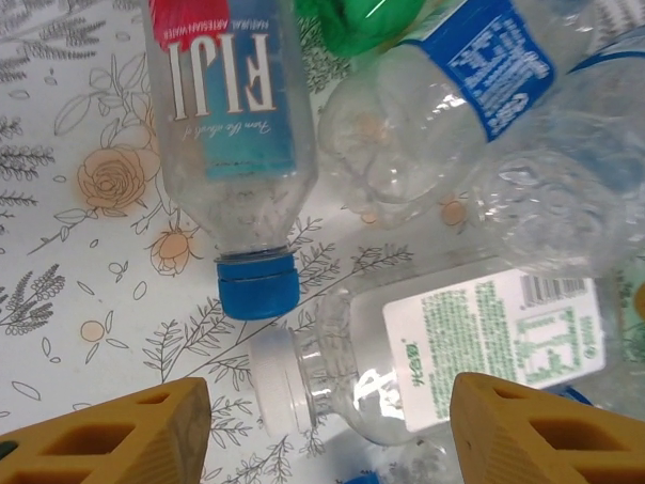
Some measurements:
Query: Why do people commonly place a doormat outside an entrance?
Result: People place a doormat there so that dirt and moisture can be wiped from shoes before entering.
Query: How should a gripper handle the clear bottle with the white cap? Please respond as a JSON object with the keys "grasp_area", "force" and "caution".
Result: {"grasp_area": "across the body of the bottle", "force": "gentle", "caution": "avoid crushing the thin walls"}
Query: What is the true 3D distance from the spot at (354, 9) to the floral tablecloth at (49, 229) (centimeters)?
Result: 15.1
Query: How far does the camera sit from the spot at (354, 9) (centimeters)?
Result: 15.5
Query: How big is the depth gap between the surface at (261, 457) and the surface at (447, 174) (centimeters)?
Result: 3.9
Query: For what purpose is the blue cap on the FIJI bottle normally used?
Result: It is normally used to seal the bottle so that its contents do not spill.
Query: For this image, is the camera closer to the surface at (240, 234) or not, when compared with the surface at (77, 153)? Yes or no?
Result: yes
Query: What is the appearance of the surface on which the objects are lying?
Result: The surface is pale and decorated with a printed pattern of flowers and leaves.
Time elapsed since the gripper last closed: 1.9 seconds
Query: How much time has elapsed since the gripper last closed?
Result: 1.9 seconds
